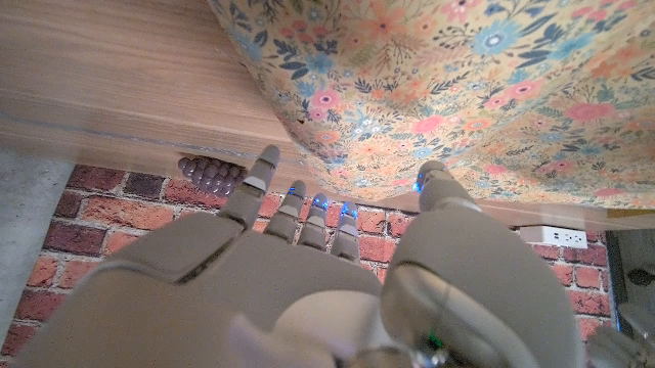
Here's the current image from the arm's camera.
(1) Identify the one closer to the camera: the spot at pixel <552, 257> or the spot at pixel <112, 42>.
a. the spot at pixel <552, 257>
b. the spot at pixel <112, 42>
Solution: b.
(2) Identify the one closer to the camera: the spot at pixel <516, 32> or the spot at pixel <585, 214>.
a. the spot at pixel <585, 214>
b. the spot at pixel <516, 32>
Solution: b.
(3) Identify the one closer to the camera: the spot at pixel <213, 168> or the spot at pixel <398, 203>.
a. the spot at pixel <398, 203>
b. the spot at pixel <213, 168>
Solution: b.
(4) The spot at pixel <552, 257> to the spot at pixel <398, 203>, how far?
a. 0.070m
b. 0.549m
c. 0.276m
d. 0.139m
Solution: b.
